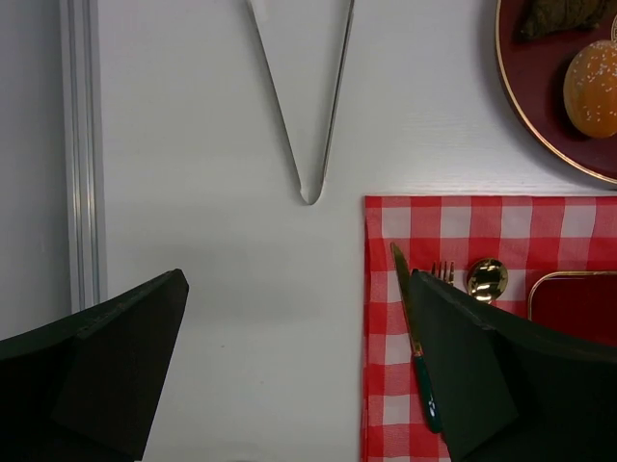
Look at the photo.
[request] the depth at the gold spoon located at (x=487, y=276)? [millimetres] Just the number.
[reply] 364
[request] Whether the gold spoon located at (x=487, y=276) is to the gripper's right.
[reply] Yes.
